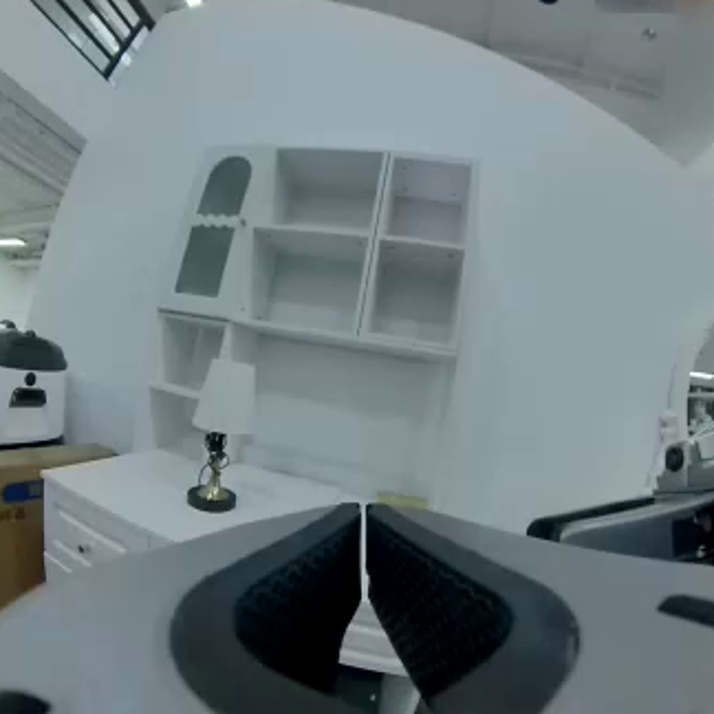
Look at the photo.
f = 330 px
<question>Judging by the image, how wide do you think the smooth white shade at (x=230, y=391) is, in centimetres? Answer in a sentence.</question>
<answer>From the image, the width of the smooth white shade at (x=230, y=391) is estimated at 13.0 centimetres.</answer>
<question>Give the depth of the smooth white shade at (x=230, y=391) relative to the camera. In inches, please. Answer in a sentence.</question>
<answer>Looking through the camera, the smooth white shade at (x=230, y=391) is about 30.3 inches away.</answer>
